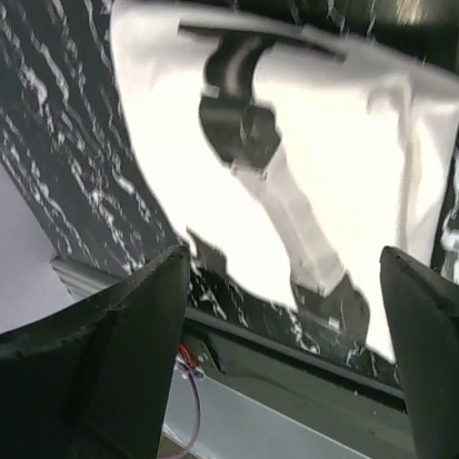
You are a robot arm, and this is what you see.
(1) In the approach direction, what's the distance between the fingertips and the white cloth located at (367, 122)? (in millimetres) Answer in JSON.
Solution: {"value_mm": 81}
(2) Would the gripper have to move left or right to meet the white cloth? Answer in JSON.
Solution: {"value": "right"}
